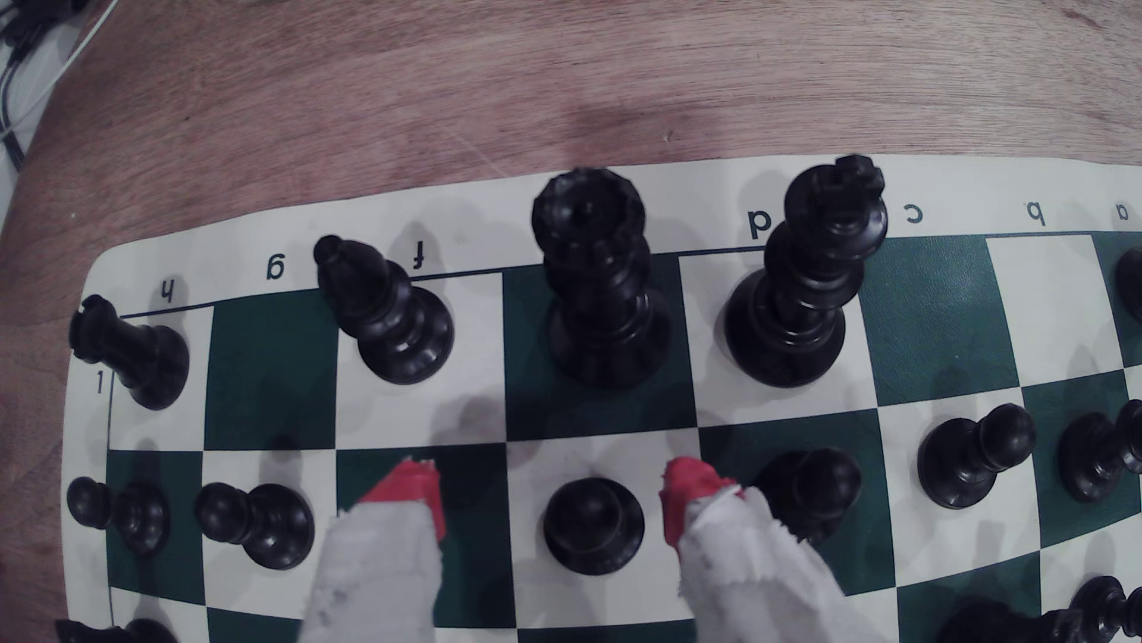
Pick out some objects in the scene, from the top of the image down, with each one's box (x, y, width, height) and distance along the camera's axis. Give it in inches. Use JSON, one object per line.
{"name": "black chess pawn", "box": [724, 155, 163, 232], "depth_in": 5.0}
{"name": "green and white chessboard", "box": [62, 156, 1080, 487], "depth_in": 5.7}
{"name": "black chess pawn", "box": [532, 168, 139, 220], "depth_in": 5.1}
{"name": "black chess pawn", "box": [313, 235, 141, 150], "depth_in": 5.4}
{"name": "black chess pawn", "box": [69, 295, 120, 115], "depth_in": 5.5}
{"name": "black chess pawn", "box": [1058, 399, 84, 103], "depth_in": 4.7}
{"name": "black chess pawn", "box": [917, 403, 119, 106], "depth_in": 4.8}
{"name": "black chess pawn", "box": [754, 448, 108, 97], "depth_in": 4.2}
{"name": "black chess pawn", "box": [542, 477, 103, 98], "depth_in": 4.3}
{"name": "black chess pawn", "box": [66, 477, 104, 80], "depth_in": 5.2}
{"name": "black chess pawn", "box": [194, 482, 121, 88], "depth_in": 5.0}

